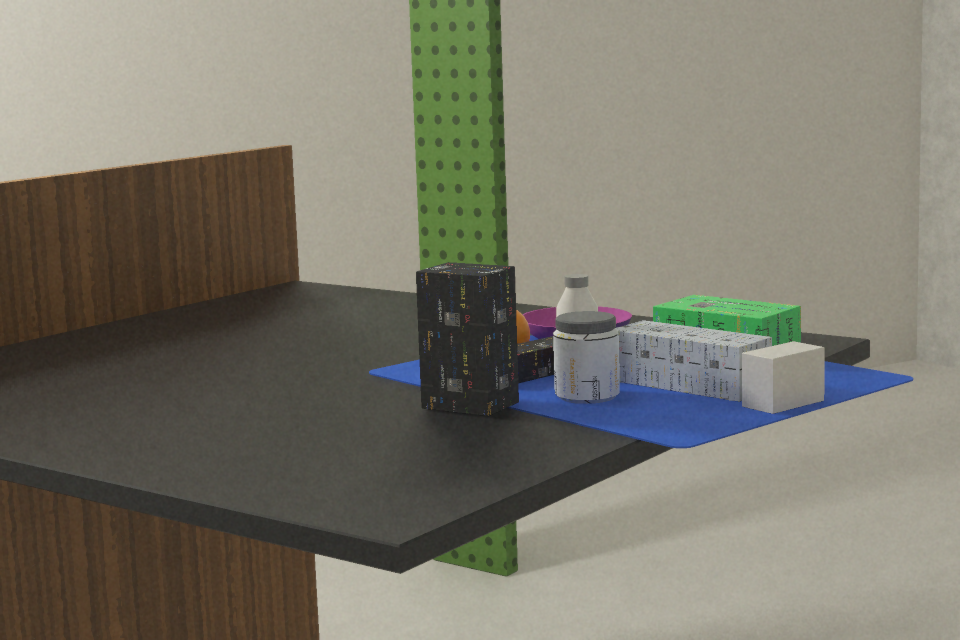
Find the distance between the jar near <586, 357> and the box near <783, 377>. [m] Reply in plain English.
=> Looks like 0.23 m.
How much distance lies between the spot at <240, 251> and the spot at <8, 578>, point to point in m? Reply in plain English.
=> Straight line: 0.68 m.
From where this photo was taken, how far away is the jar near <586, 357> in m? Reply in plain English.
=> Its depth is about 1.94 m.
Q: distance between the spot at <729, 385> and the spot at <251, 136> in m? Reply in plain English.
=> They're about 2.57 m apart.
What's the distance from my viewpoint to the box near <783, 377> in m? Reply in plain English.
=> About 1.88 m from the camera.
